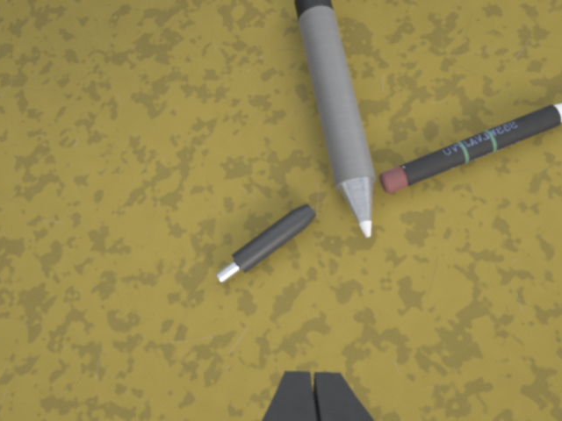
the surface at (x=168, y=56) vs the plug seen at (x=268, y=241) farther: surface at (x=168, y=56)
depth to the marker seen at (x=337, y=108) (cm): 23
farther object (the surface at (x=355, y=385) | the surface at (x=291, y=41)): surface at (x=291, y=41)
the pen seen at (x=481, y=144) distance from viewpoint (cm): 22
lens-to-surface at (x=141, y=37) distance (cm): 27
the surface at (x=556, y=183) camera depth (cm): 22
